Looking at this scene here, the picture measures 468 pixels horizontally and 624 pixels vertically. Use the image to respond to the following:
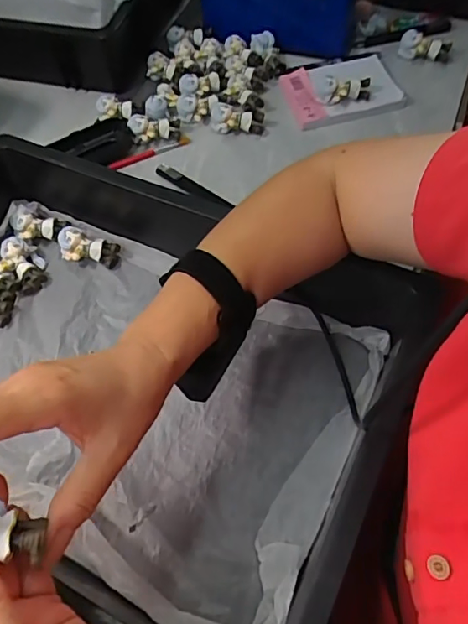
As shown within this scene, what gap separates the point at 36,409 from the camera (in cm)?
23.5

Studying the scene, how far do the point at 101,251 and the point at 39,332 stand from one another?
0.327 ft

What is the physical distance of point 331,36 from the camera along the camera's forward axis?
0.58m

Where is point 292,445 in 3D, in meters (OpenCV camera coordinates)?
(0.047, 0.107, 0.401)

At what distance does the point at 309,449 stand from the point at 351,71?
0.42m

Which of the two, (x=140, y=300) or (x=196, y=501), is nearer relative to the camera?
(x=196, y=501)

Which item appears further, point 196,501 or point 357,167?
point 196,501

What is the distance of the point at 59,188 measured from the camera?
0.51 m

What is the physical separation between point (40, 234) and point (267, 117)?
0.28 metres

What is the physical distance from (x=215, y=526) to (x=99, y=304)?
0.23 metres

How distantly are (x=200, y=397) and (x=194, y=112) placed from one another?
1.191 ft

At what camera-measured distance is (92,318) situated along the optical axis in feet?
1.56

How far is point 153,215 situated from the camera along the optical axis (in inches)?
19.67

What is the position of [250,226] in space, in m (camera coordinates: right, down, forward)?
(0.011, -0.059, 0.344)

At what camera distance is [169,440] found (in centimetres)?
41.2

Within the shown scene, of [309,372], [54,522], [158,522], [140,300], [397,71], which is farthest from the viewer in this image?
[397,71]

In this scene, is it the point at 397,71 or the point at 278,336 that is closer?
the point at 278,336

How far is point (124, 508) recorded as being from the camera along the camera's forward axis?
37.2 centimetres

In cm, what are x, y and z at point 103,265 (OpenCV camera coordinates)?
(-13.2, -4.7, 50.7)

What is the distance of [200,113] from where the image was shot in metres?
0.58

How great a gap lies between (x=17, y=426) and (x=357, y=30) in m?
0.58

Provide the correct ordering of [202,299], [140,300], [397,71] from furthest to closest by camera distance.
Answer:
[397,71] → [140,300] → [202,299]

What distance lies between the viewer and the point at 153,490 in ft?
1.27
